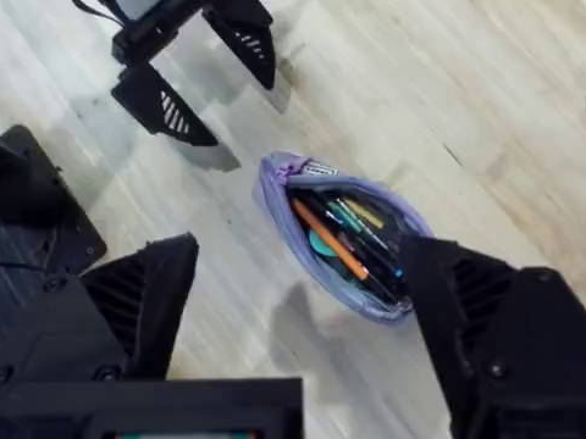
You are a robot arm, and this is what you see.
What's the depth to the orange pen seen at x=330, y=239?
Its depth is about 45.6 cm.
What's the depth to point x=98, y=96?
Its depth is about 55.6 cm.
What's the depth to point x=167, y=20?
Its depth is about 37.8 cm.
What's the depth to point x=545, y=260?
Its depth is about 46.9 cm.
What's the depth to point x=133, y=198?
Its depth is about 53.2 cm.
